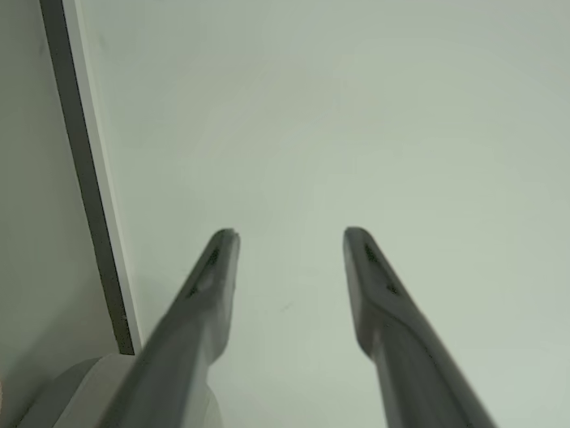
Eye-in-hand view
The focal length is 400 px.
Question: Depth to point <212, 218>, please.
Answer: 82.1 cm

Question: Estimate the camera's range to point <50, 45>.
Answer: 67.6 cm

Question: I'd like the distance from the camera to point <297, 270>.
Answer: 86.4 cm

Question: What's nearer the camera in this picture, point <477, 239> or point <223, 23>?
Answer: Point <223, 23>

